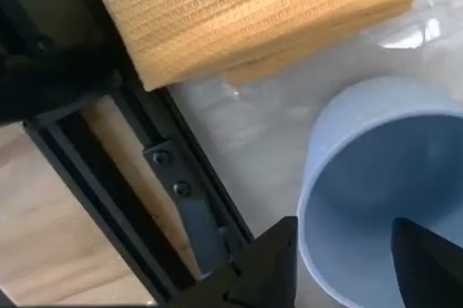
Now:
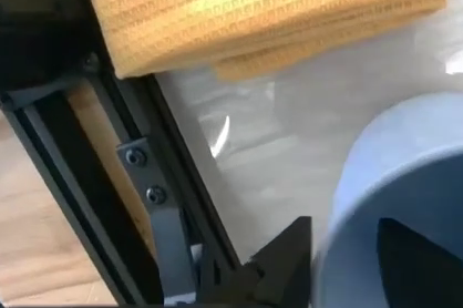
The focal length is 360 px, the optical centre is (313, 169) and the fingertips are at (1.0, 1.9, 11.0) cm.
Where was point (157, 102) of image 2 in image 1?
[171, 109]
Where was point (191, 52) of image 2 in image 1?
[213, 63]
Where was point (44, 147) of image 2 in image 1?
[69, 159]
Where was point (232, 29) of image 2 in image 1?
[247, 41]
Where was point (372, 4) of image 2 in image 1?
[356, 13]
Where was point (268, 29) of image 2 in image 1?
[276, 39]
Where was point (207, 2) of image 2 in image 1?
[222, 21]
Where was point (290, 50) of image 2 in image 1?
[289, 53]
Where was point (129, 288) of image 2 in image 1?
[159, 277]
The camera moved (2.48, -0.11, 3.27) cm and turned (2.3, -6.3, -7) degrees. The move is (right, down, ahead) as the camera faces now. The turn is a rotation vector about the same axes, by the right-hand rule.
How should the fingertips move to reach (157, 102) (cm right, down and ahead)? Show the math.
Same point in image 1: (171, 109)
Lens distortion: small
Corrected for the turn = (171, 109) rotated by (-2.3, 6.3, 7) degrees = (223, 112)
Parallax in x = 223 - 157 = 66 px
Pixels from centre = 223 - 313 = -90 px
Depth = (focal length * move right - pixels from centre * move ahead) / parallax = (360 * 2.48 - (-90) * 3.27) / 66 = (892.8 - (-294.3)) / 66 = 1187.1 / 66 = 18.0 cm
Right of the camera = (x - centre x) * depth / focal length = (157 - 313) * 18.0 / 360 = -7.8 cm
Down from the camera = (y - centre y) * depth / focal length = (102 - 169) * 18.0 / 360 = -3.4 cm
From the fingertips = (right, down, depth) - fingertips = (-7.8, -3.4, 18.0) - (1.0, 1.9, 11.0) = (-8.8, -5.3, 7.0) cm
Would the fingertips close on that exact spot? no
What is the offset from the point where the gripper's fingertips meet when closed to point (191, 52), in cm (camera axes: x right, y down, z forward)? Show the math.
Same point in image 1: (213, 63)
Lens distortion: small
Corrected for the turn = (213, 63) rotated by (-2.3, 6.3, 7) degrees = (268, 72)
Parallax in x = 268 - 191 = 77 px
Pixels from centre = 268 - 313 = -45 px
Depth = (focal length * move right - pixels from centre * move ahead) / parallax = (360 * 2.48 - (-45) * 3.27) / 77 = (892.8 - (-147.15)) / 77 = 1039.95 / 77 = 13.5 cm
Right of the camera = (x - centre x) * depth / focal length = (191 - 313) * 13.5 / 360 = -4.6 cm
Down from the camera = (y - centre y) * depth / focal length = (52 - 169) * 13.5 / 360 = -4.4 cm
From the fingertips = (right, down, depth) - fingertips = (-4.6, -4.4, 13.5) - (1.0, 1.9, 11.0) = (-5.6, -6.3, 2.5) cm
Would the fingertips close on that exact spot? no
